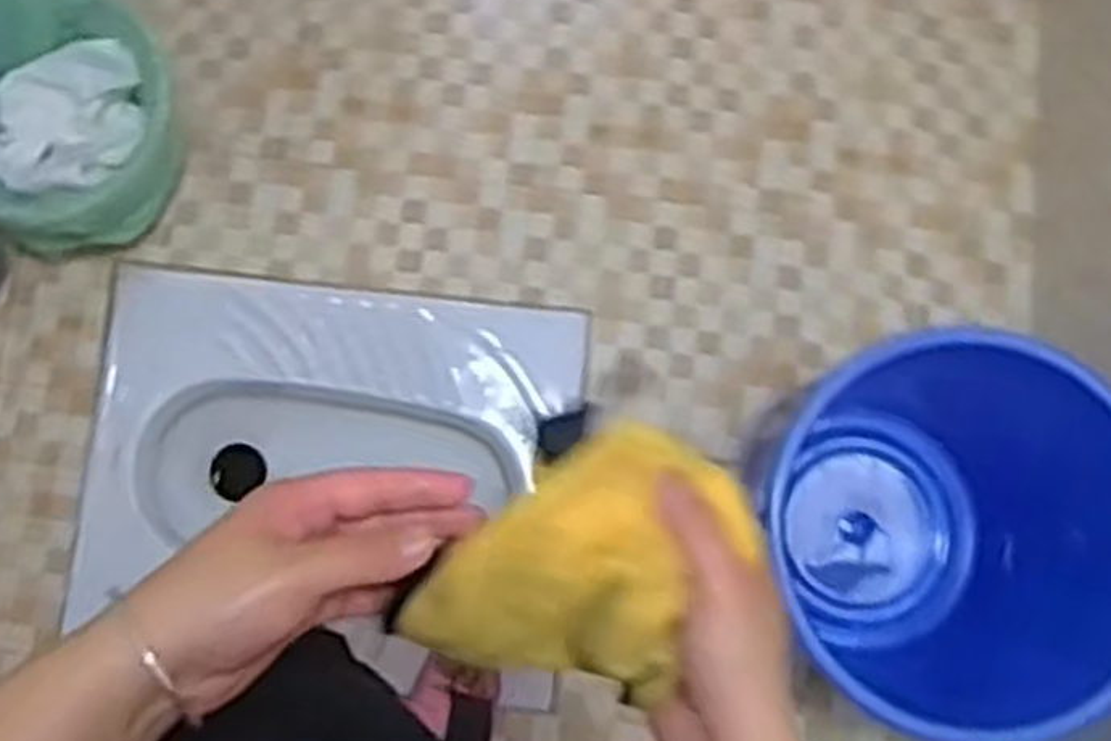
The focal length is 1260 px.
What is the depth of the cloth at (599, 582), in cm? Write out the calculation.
Opposite edges: (666, 431), (500, 670)
Physical size ≈ 12.2 cm
Size in the image = √((666 − 500)² + (670 − 431)²) = 291 px
Depth = focal length × physical size ÷ size in the image = 1260 × 12.2 ÷ 291 = 52.8 cm
